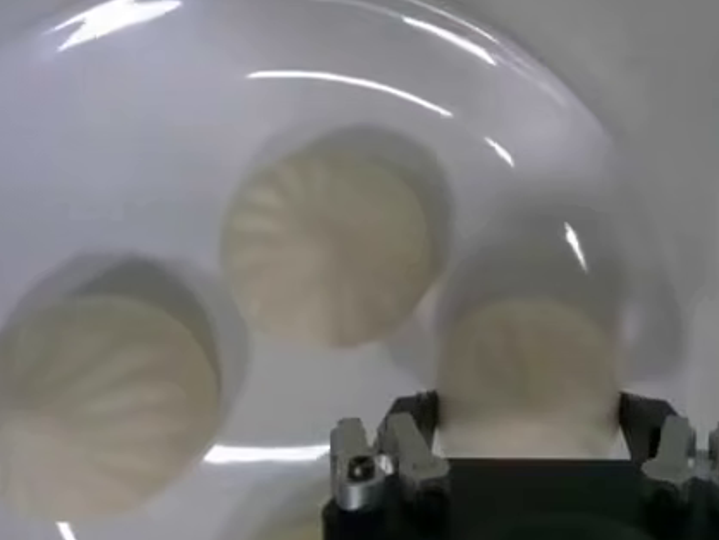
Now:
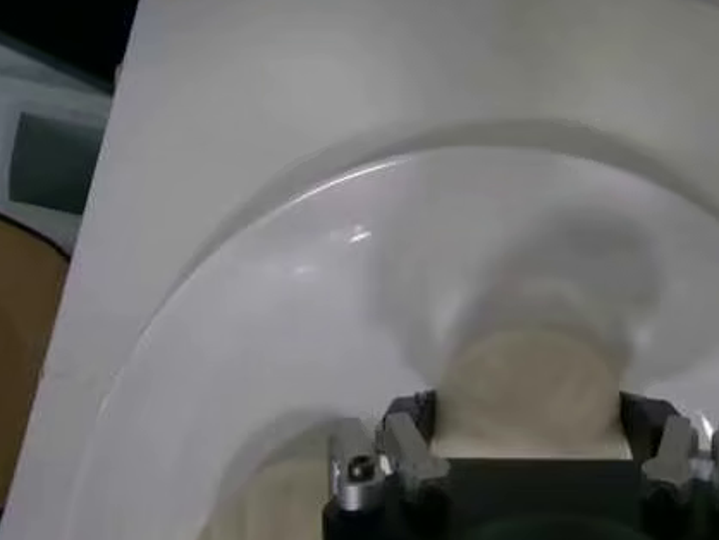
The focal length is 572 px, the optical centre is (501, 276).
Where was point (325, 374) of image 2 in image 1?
[120, 220]
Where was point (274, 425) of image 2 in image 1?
[64, 277]
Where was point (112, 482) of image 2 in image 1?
out of view
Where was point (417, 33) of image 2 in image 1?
out of view
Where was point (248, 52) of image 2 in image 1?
out of view
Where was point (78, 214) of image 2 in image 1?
out of view
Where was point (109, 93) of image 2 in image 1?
out of view
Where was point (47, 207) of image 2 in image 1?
out of view
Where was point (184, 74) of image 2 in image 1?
out of view
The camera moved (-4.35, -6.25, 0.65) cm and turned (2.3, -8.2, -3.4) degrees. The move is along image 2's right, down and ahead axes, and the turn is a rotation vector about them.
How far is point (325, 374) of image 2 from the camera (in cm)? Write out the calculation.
Match in image 1: (120, 220)
Lens distortion: small
With the camera's turn undone = (120, 220) rotated by (-2.3, 8.2, 3.4) degrees = (233, 228)
Shift in y = 228 − 374 = -146 px
Pixels from centre = 228 − 276 = -48 px
Depth = (focal length × move down − pixels from centre × move ahead) / shift = (572 × (-6.25) − (-48) × 0.65) / (-146) = (-3575 − (-31.2)) / (-146) = -3543.8 / (-146) = 24.3 cm
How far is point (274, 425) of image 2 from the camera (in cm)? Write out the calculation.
Match in image 1: (64, 277)
Lens distortion: small
With the camera's turn undone = (64, 277) rotated by (-2.3, 8.2, 3.4) degrees = (182, 278)
Shift in y = 278 − 425 = -147 px
Pixels from centre = 278 − 276 = 2 px
Depth = (focal length × move down − pixels from centre × move ahead) / shift = (572 × (-6.25) − 2 × 0.65) / (-147) = (-3575 − 1.3) / (-147) = -3576.3 / (-147) = 24.3 cm
